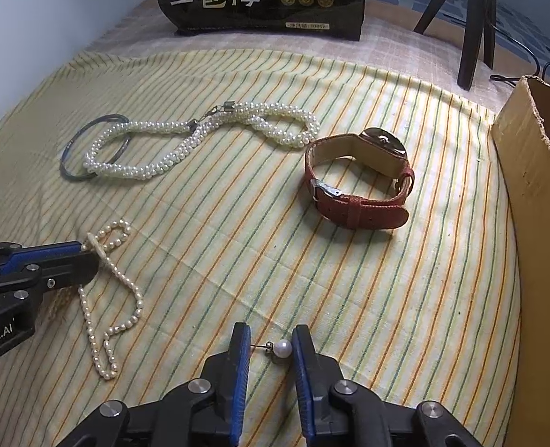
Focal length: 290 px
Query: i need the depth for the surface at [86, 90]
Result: 9.9 in
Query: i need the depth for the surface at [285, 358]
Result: 4.6 in
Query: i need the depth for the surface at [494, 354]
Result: 4.1 in
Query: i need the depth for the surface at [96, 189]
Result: 6.9 in
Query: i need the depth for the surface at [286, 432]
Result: 4.0 in
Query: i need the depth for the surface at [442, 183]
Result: 6.2 in
